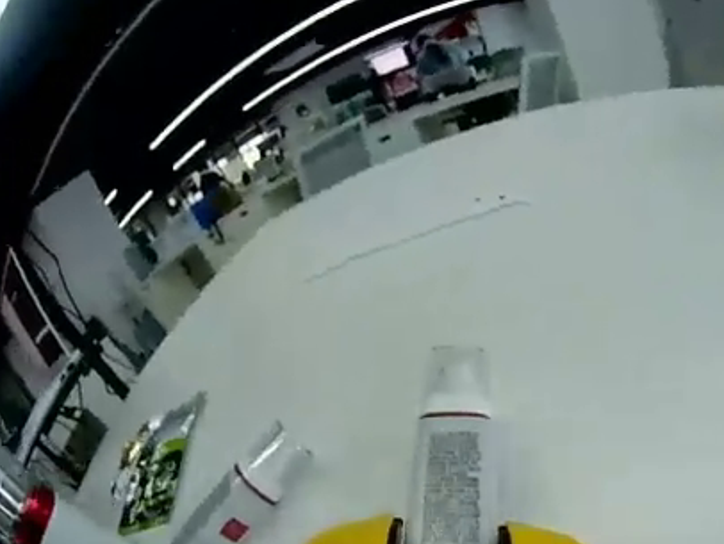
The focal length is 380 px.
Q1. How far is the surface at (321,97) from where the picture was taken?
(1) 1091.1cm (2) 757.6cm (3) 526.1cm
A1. (3)

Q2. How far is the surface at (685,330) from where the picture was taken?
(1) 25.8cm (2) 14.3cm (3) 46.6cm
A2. (2)

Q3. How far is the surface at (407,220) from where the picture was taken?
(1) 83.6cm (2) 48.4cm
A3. (2)

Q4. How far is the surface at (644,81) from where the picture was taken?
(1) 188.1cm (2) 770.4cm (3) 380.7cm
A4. (1)

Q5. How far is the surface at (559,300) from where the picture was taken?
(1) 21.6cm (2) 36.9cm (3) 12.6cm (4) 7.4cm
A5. (1)

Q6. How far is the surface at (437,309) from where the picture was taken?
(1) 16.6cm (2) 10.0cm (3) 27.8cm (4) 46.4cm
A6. (3)

